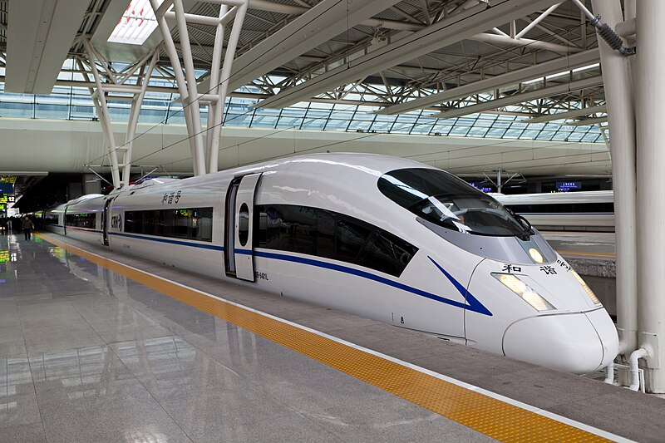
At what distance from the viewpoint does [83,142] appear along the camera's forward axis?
116 ft

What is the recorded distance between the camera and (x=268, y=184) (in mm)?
9758

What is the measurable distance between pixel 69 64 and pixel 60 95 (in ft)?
11.4

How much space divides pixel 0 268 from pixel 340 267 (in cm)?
1093

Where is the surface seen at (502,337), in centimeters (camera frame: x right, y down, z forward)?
(167, 114, 571)

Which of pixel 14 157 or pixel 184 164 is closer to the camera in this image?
pixel 14 157

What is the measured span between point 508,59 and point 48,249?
21.3 metres

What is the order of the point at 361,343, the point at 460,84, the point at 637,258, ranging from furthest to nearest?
1. the point at 460,84
2. the point at 637,258
3. the point at 361,343

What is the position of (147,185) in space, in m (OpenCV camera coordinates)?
(-5.75, -1.11, 18.12)

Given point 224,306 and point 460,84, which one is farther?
point 460,84

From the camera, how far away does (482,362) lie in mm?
5203

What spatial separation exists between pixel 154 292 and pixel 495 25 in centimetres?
1196

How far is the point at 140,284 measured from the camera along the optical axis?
10.7 meters

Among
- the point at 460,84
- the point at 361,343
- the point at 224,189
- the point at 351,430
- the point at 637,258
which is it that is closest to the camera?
the point at 351,430

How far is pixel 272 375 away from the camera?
16.1 ft

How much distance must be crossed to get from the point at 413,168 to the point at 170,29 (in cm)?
1838

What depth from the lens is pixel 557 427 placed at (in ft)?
12.2

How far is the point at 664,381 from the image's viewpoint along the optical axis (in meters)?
6.80

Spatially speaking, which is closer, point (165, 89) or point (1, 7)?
point (1, 7)

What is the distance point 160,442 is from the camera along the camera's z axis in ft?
11.8

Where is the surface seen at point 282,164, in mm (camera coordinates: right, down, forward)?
(-837, -955, 9703)

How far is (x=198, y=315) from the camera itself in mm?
7590

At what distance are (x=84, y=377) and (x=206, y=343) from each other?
4.48ft
